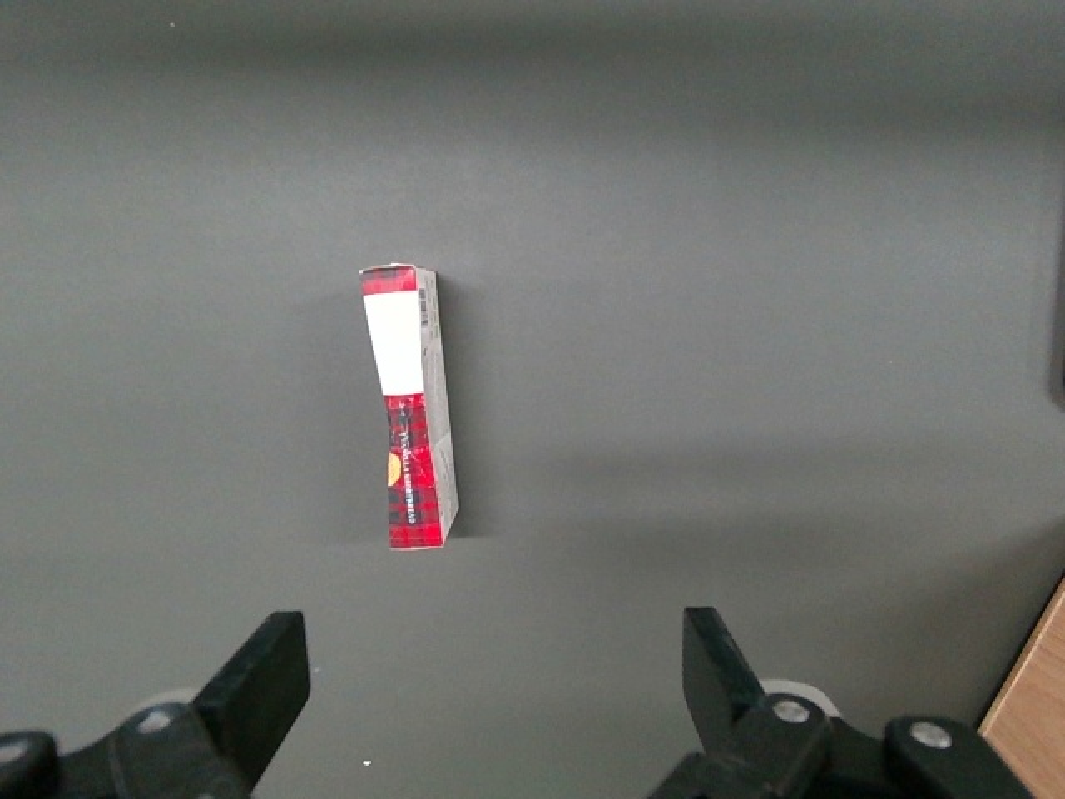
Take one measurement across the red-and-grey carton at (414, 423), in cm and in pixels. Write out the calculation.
Physical size ~ 21.4 cm
Edge pixels: (396, 263), (428, 547)
Size in the image = sqrt((428 - 396)**2 + (547 - 263)**2) = 286 px
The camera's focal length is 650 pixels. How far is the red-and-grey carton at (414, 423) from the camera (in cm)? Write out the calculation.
Depth = focal length * physical size / size in the image = 650 * 21.4 / 286 = 48.6 cm
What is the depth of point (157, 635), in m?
0.58
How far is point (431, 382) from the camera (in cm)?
47.6
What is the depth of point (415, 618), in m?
0.57
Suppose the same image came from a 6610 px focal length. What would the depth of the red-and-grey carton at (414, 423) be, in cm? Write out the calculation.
Depth = focal length * physical size / size in the image = 6610 * 21.4 / 286 = 494.6 cm
